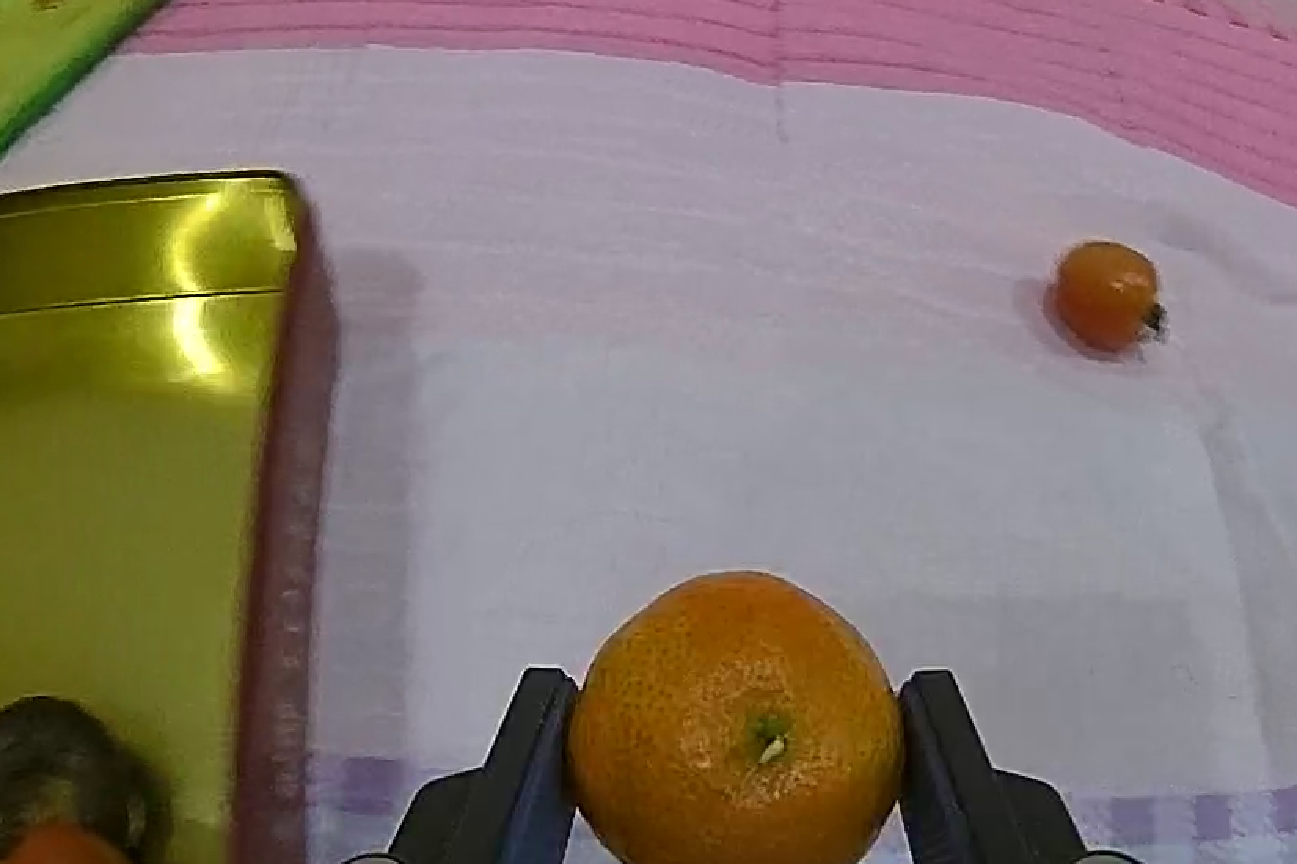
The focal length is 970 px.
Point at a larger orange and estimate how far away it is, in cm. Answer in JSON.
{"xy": [732, 753], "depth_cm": 9.4}
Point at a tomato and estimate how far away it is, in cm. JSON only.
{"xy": [1107, 307], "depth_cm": 27.0}
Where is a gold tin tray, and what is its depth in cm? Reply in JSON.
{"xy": [0, 468], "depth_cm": 20.6}
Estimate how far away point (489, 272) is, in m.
0.27
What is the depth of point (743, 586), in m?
0.11
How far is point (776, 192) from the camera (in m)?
0.30
